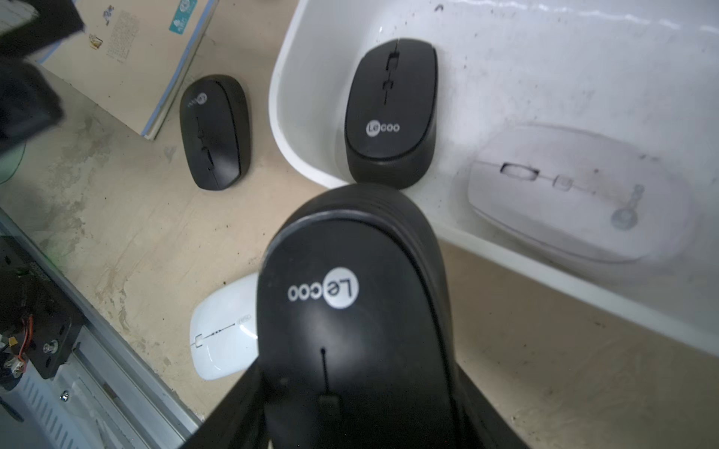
Euclidean distance the spot at column 449, row 389 to the black mouse at column 391, row 112 (m)	0.138
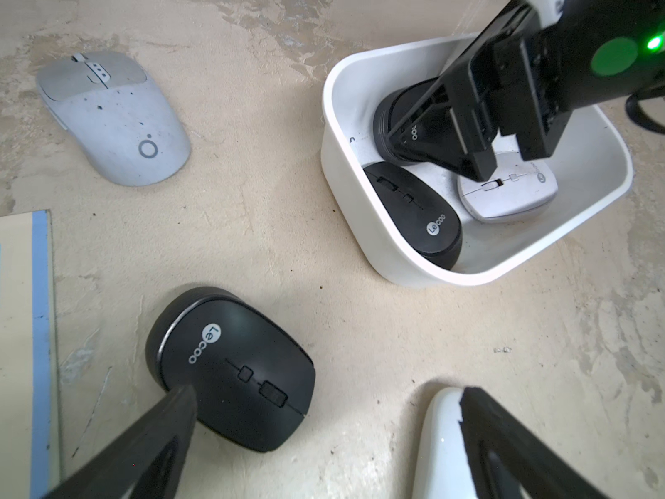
Euclidean distance the white mouse at column 510, row 194 to the flat black mouse at column 416, row 220 (m)	0.101
